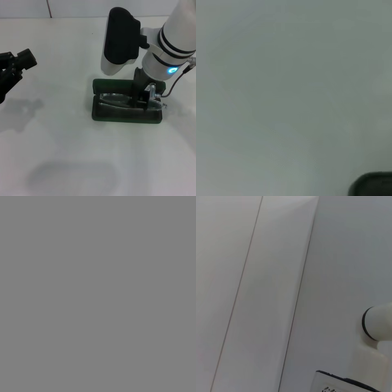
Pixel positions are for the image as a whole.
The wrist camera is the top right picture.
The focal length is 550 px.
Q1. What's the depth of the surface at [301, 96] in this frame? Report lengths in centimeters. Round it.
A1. That's 27 cm.

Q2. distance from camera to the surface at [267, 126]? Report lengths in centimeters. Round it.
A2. It's about 26 cm away.

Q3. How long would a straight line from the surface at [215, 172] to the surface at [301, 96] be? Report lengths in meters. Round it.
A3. 0.05 m

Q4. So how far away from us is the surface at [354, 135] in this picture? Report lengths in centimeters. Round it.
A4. It's roughly 27 cm from the lens.

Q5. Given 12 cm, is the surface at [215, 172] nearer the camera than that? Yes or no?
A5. no

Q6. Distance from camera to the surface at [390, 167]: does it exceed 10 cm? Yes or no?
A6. yes

